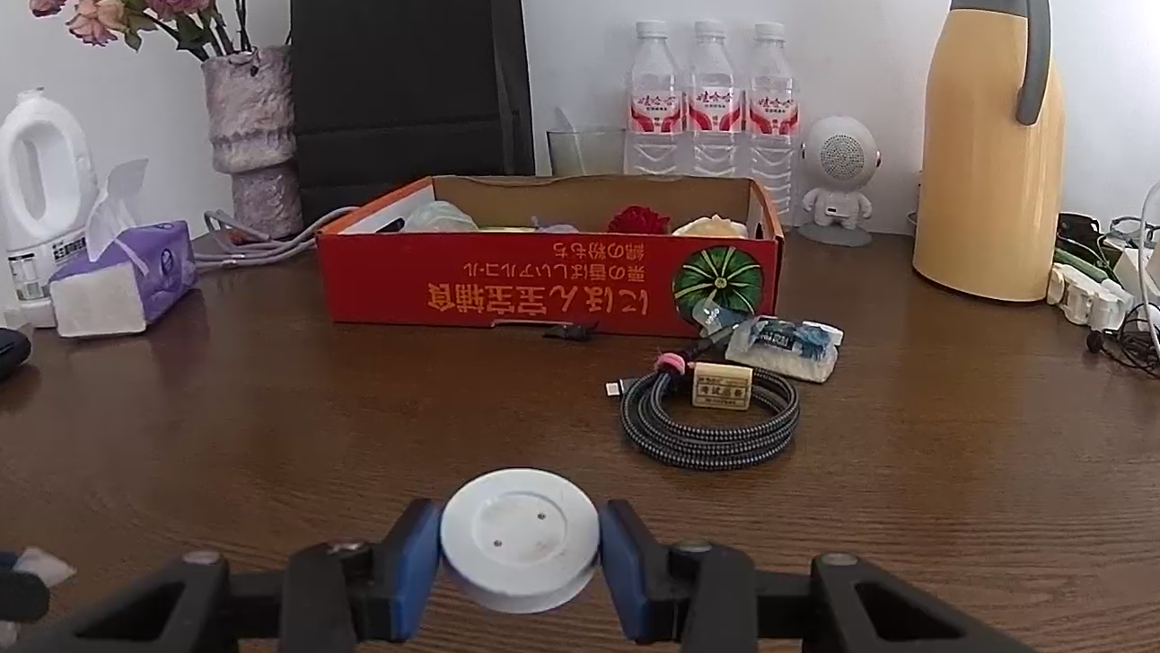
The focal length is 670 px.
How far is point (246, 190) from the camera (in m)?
0.76
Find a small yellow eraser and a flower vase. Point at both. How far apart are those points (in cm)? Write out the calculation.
Small yellow eraser: pixel (720, 384), depth ≈ 34.3 cm
Flower vase: pixel (246, 89), depth ≈ 69.3 cm
Gap across the image ≈ 54.0 cm
Depth gap = 69.3 − 34.3 = 35.0 cm
Total distance = √(gap across the image² + depth gap²) = √(54.0² + 35.0²) = 64.4 cm
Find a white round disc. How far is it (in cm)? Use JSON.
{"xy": [520, 531], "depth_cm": 13.0}
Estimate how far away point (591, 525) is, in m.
0.13
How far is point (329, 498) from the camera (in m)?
0.30
